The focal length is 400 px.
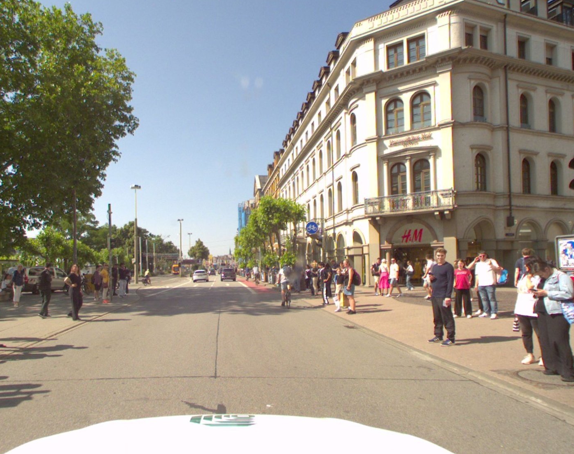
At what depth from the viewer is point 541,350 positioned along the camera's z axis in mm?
6258

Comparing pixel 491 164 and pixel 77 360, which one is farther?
pixel 491 164

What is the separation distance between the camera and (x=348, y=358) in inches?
271

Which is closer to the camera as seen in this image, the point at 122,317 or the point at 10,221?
the point at 122,317

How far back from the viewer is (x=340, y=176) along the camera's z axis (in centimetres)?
3093

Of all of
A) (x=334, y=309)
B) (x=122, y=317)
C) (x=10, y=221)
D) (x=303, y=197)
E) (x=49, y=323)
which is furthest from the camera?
(x=303, y=197)

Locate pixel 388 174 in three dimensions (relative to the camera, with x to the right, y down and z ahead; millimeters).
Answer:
(5902, -3079, 26316)

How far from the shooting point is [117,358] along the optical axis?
6330 millimetres

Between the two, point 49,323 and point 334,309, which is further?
point 334,309

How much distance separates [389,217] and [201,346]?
20285 millimetres

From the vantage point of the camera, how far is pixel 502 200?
25952 millimetres

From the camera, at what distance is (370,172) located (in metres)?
26.5

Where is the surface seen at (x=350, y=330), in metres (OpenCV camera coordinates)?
(1.50, 2.59, 10.30)

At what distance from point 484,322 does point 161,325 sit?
8.19 meters

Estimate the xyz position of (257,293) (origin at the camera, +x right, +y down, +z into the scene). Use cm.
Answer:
(-192, 392, 2366)

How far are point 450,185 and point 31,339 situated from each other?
22.5 m

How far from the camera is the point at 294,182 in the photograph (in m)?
49.4

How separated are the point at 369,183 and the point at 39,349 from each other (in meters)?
22.5

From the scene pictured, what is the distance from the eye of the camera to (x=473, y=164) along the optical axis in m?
25.0

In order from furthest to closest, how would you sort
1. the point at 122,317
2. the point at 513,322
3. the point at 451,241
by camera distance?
1. the point at 451,241
2. the point at 122,317
3. the point at 513,322

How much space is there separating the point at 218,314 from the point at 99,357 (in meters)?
6.39

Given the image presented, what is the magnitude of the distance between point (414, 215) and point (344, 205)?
19.1ft

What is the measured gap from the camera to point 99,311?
1308 centimetres
